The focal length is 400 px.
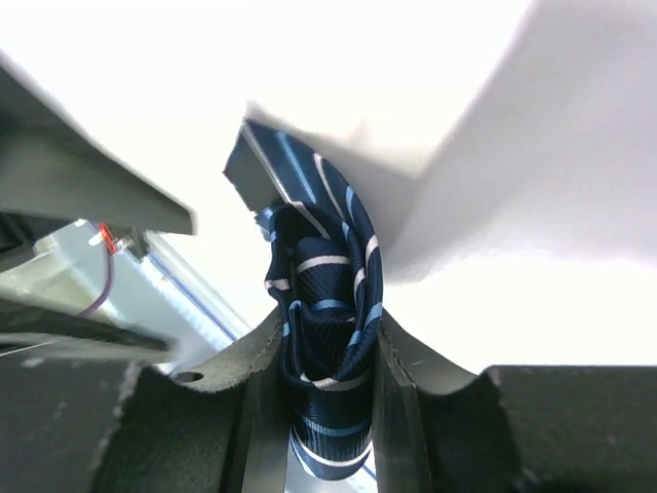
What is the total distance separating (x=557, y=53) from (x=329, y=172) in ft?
0.256

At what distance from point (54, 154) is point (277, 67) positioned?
9.1 centimetres

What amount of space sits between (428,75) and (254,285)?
211 millimetres

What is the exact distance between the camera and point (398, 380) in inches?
2.96

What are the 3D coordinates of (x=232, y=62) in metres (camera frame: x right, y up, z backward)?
(-0.045, 0.091, -0.180)

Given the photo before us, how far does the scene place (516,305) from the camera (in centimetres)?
15.8

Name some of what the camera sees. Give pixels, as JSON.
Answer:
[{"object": "folded navy tie", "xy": [326, 340]}]

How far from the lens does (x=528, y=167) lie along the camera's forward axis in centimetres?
12.4

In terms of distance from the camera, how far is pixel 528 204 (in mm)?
131

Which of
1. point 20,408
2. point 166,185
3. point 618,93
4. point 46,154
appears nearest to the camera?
point 20,408

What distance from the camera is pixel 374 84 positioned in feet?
0.466

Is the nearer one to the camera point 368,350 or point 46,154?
point 368,350

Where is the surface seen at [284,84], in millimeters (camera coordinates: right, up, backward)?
(-20, 75, -169)

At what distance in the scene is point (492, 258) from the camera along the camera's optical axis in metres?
0.153

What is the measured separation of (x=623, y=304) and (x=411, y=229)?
79 millimetres

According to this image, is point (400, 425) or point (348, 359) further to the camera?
point (348, 359)

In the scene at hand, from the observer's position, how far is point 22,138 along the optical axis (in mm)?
135

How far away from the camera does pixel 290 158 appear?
0.497 feet
